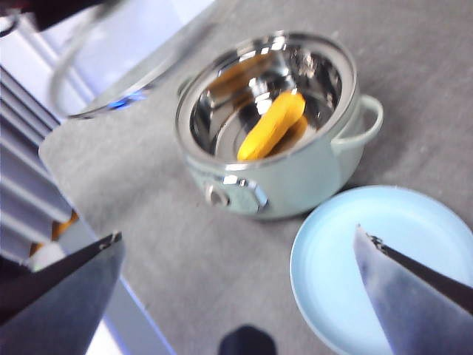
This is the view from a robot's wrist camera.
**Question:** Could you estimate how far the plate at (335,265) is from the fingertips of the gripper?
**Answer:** ~11.9 inches

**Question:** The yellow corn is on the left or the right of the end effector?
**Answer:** right

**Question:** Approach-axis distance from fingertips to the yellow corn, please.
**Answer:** ~13.3 inches

